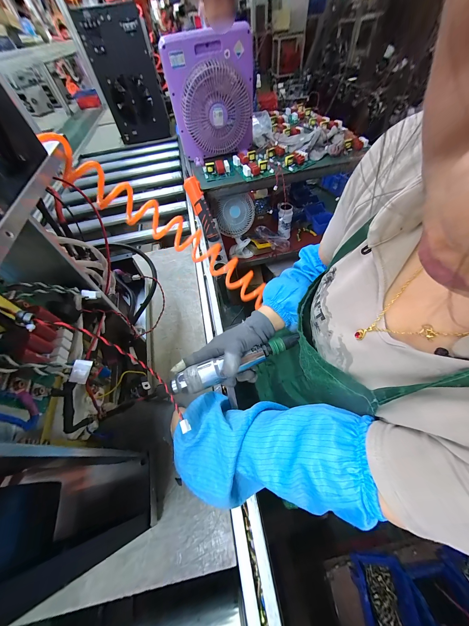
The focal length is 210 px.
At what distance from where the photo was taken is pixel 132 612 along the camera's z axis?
290mm

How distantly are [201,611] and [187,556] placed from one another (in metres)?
0.067

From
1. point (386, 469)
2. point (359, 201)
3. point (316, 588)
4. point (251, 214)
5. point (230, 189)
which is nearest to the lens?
point (386, 469)

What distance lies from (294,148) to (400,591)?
1381mm

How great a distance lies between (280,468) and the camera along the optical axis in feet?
0.736

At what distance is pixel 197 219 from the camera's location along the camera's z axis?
0.728 metres

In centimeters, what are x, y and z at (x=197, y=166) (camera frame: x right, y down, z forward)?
(-15.9, -63.7, 90.4)

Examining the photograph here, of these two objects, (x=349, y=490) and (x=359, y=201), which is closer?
(x=349, y=490)

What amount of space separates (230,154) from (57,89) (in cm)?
184.4

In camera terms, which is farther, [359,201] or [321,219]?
[321,219]

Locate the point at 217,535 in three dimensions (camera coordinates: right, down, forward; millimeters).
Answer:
(-24, 316, 295)

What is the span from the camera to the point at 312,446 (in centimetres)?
20.6

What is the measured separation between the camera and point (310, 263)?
0.374 metres

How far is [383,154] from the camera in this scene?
20.8 centimetres

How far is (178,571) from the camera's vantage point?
0.919ft

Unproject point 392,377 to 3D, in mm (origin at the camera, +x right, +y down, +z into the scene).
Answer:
(143, 59, 188)

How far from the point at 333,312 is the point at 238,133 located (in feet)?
3.121

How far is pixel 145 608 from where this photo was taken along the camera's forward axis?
0.949 feet

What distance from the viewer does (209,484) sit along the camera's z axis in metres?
0.252

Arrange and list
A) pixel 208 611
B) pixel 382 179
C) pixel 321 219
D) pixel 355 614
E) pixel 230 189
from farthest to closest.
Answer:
1. pixel 321 219
2. pixel 230 189
3. pixel 355 614
4. pixel 208 611
5. pixel 382 179

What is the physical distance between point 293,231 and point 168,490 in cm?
125.9

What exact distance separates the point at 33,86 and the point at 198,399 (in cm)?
256.3

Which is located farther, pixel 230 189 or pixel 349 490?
pixel 230 189
